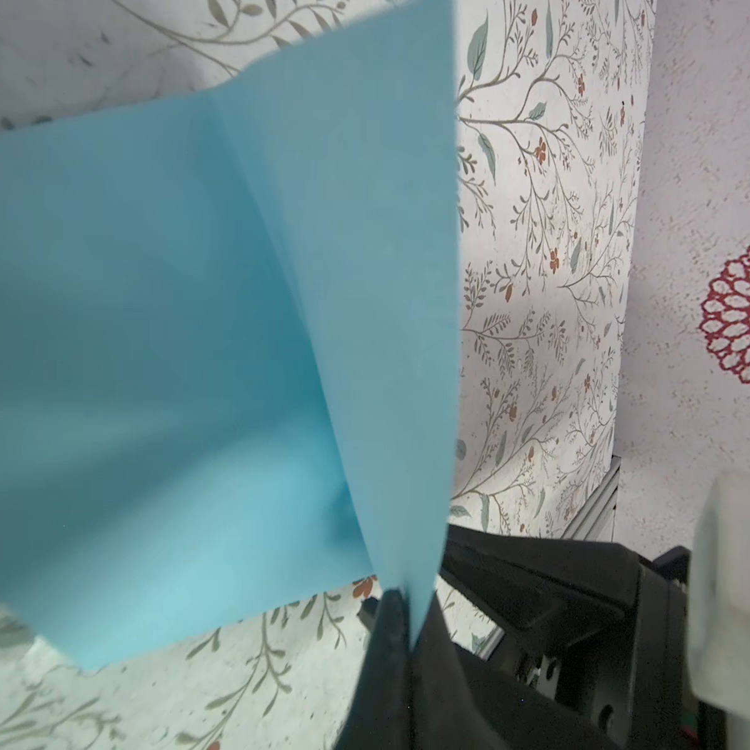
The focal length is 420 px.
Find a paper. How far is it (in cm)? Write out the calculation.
Location: (153, 295)
Endpoints: (143, 104), (158, 646)
Size in pixels = sqrt((158 - 143)^2 + (646 - 104)^2) = 542 px
True size: about 13.5 cm
Depth = focal length * true size / size in pixels = 420 * 13.5 / 542 = 10.5 cm
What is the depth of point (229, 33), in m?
0.12
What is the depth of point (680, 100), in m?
0.51
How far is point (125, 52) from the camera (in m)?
0.10
